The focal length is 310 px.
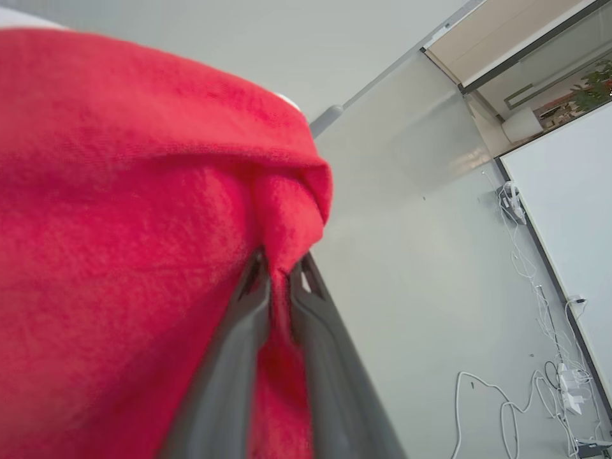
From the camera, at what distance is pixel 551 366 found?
2065mm

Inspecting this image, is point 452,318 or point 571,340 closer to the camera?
point 452,318

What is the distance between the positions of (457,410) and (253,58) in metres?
1.30

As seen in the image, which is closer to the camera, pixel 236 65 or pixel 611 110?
pixel 236 65

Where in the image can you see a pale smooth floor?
[408, 268]

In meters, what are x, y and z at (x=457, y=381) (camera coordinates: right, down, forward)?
(0.567, 0.574, 1.254)

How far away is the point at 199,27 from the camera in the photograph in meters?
0.50

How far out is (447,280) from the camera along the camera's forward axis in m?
1.53

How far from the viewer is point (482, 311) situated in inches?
65.87

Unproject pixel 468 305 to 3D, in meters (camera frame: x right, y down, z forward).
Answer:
(0.763, 0.360, 1.585)

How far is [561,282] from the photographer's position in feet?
9.35

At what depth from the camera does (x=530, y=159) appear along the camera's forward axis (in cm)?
305.9

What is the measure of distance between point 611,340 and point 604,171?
4.188 feet

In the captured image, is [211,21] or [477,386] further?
[477,386]

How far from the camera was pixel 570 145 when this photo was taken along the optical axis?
2807 millimetres

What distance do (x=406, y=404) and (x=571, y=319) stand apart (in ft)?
8.48

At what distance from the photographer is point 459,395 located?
1.23 metres

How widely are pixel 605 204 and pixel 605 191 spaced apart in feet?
0.32
